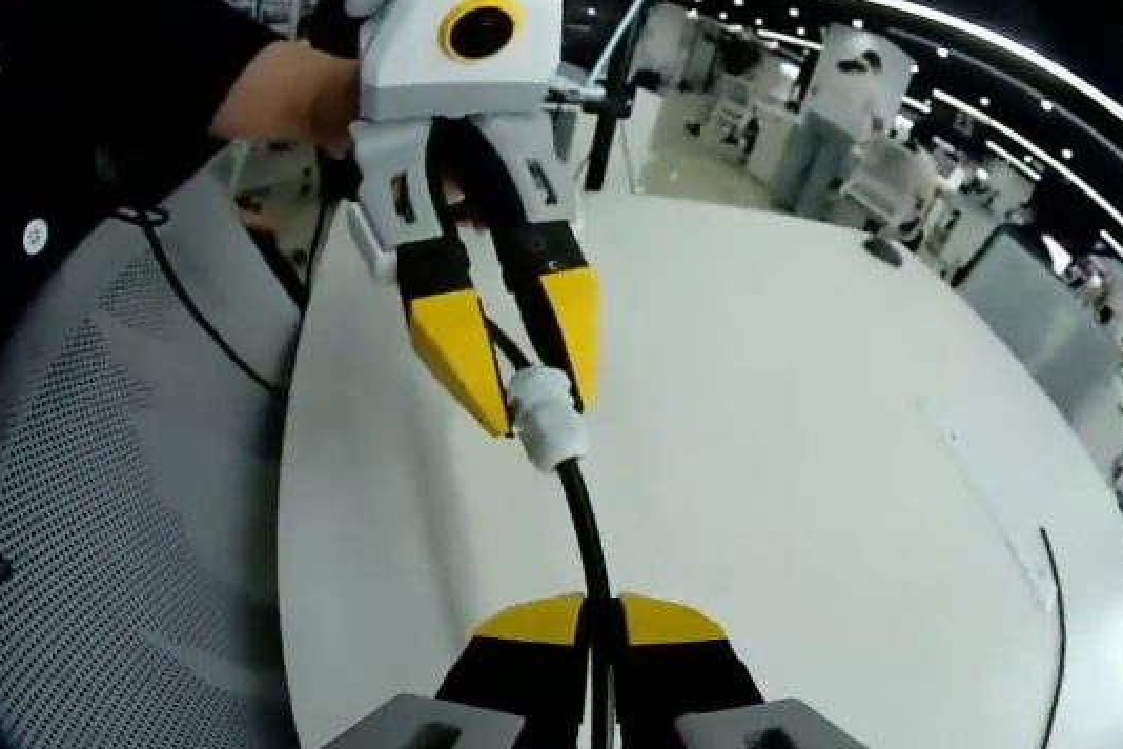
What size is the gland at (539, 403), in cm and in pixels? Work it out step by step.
Real size ≈ 3.1 cm
Edges: (524, 368), (564, 461)
Apparent size = √((564 - 524)² + (461 - 368)²) = 101 px
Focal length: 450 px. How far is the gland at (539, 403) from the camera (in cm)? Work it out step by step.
Distance from the camera = focal length × real size / apparent size = 450 × 3.1 / 101 = 13.8 cm
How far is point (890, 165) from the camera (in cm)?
219.3
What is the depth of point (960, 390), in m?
0.442
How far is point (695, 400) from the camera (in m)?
0.329
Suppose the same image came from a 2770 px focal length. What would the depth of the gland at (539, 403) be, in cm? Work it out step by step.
Distance from the camera = focal length × real size / apparent size = 2770 × 3.1 / 101 = 85.0 cm
